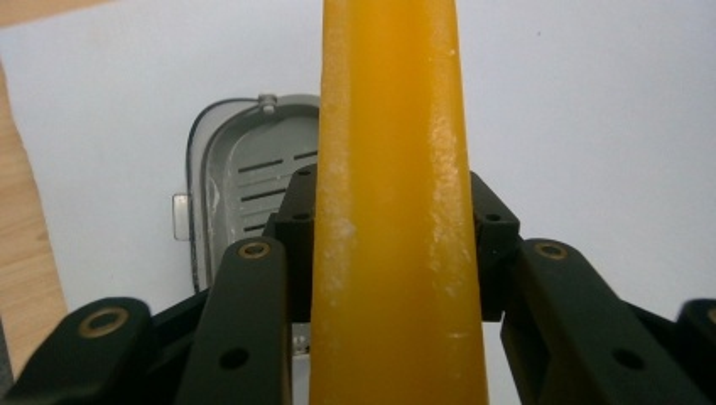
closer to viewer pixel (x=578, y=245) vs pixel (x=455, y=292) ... Pixel (x=455, y=292)
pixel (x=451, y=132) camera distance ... 7.9 centimetres
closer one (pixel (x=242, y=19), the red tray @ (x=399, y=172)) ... No red tray in this image
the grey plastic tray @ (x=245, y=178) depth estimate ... 19.6 centimetres
